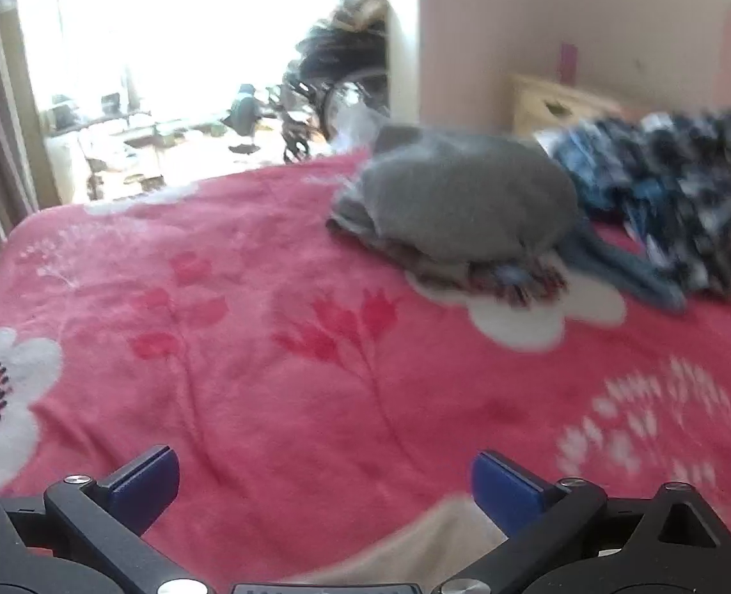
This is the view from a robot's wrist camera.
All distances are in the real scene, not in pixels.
1. Could you work out the distance between point (532, 10) and point (98, 247)? Tell me briefly.
~1.81 m
2. Work out whether point (271, 565) or point (98, 247) is the more distant one. Tell me briefly.
Looks like point (98, 247).
3. How far does the camera sit from point (160, 62)? Answer in a sentence.
It's about 2.12 m away.
4. From point (141, 127), how far is point (323, 133)? Tell me briefly.
Looks like 0.96 m.
5. What depth does the camera see point (141, 127) at? Tell me briefly.
Close to 2.18 m.
6. How far off is point (323, 133) from whoever took this picture? Tell me briefly.
Roughly 2.17 m.
